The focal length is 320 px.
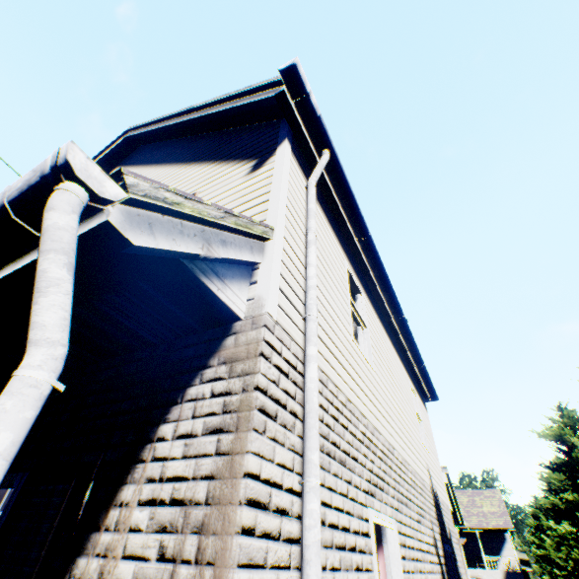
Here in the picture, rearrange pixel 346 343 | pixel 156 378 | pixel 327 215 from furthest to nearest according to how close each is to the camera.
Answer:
pixel 327 215 → pixel 346 343 → pixel 156 378

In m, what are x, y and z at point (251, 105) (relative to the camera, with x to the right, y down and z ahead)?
(-0.55, -2.63, 4.56)

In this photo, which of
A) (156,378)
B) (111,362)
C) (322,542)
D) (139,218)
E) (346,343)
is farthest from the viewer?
(346,343)

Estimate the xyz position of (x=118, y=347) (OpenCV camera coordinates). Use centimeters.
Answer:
(-151, 52, 277)

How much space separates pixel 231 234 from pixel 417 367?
868 centimetres

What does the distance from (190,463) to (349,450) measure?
176 cm

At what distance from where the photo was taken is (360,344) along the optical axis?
5.35m

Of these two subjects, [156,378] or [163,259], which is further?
[156,378]

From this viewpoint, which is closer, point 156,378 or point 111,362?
point 156,378

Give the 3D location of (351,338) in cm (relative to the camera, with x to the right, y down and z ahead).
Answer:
(85, 67, 429)

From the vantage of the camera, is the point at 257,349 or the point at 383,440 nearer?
the point at 257,349

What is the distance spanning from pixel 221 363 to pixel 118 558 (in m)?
1.16

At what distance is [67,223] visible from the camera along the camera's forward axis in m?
1.17

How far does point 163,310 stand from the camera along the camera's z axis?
7.61ft

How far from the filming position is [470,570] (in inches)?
1261

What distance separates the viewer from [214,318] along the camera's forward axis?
2365 mm

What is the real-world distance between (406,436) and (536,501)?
53.1 meters

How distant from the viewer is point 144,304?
2.27 meters

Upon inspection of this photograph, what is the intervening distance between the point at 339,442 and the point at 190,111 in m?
6.25

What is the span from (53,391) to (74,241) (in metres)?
0.54

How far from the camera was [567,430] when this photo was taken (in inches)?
741

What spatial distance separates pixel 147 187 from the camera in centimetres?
156

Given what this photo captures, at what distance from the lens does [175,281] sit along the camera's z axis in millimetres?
2072
